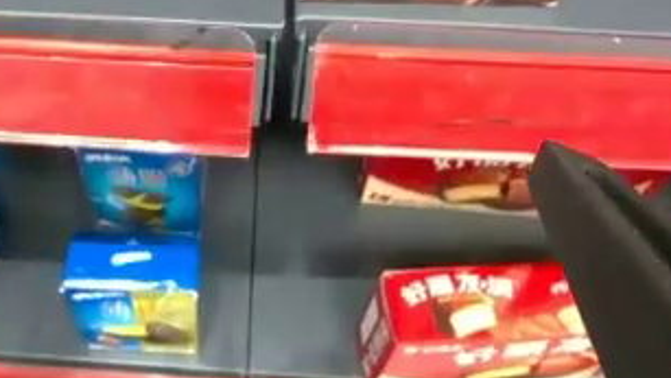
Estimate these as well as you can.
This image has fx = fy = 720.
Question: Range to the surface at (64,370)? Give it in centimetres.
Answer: 55.7 cm

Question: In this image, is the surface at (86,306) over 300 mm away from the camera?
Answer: Yes

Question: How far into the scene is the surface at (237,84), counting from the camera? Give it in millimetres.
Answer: 243 mm

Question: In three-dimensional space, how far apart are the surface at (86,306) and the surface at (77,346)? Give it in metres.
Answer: 0.087 m

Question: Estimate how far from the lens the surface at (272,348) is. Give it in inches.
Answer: 23.1 in

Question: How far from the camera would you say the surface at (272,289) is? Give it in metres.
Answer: 0.613 m

